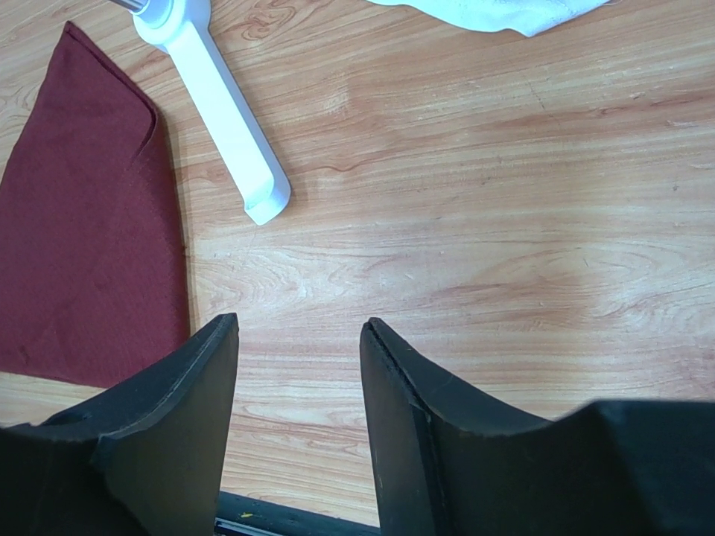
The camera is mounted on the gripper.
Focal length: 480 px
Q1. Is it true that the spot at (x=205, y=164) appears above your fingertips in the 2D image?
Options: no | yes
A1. yes

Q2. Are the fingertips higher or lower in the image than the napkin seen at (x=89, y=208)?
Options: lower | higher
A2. lower

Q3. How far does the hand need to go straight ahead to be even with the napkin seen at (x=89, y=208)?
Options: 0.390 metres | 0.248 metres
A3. 0.248 metres

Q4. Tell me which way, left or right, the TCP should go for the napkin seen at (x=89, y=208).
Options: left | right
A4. left

